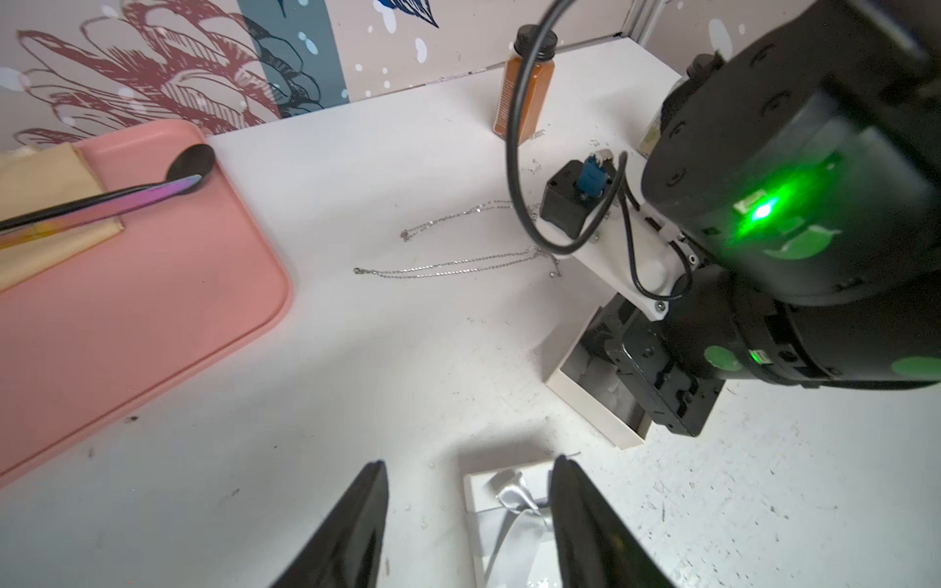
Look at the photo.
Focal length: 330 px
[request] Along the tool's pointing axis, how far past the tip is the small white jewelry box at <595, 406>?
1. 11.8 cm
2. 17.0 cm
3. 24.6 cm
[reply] 1. 11.8 cm
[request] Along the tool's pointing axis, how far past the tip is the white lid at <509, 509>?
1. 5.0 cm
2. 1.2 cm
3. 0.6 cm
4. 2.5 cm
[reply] 1. 5.0 cm
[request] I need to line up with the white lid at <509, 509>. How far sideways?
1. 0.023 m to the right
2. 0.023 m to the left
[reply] 1. 0.023 m to the right
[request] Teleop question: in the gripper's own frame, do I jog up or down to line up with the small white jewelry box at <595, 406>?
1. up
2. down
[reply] 2. down
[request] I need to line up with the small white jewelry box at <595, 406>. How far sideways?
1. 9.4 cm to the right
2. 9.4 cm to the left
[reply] 1. 9.4 cm to the right
